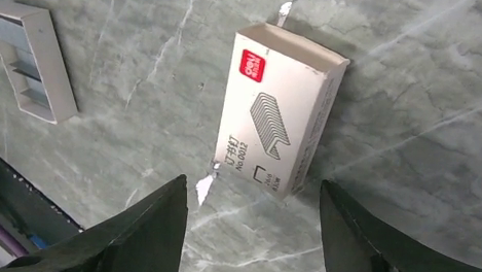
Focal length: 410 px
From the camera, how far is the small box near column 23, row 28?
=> The depth is 6.8 in.
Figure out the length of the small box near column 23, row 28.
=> 2.3 in or so.
